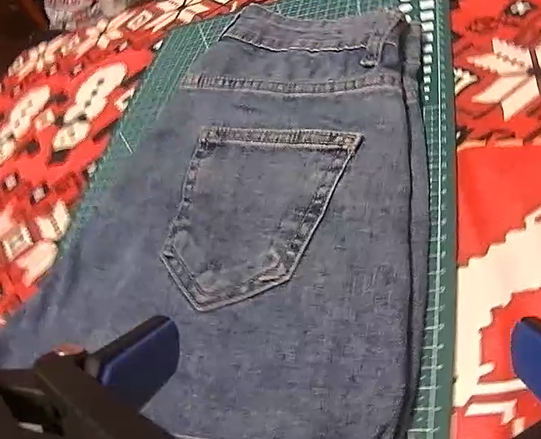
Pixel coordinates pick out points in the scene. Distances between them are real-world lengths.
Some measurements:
Work out how far pixel (132, 226) is from pixel (505, 24).
=> Roughly 29.2cm.
Pixel (168, 175) and pixel (316, 340): which one is nearer to the camera?
=> Pixel (316, 340) sits closer.
What's the camera's distance to pixel (70, 400)?
=> The camera is 7.4cm from pixel (70, 400).
Estimate depth: pixel (145, 182).
=> Depth: 34.4cm.
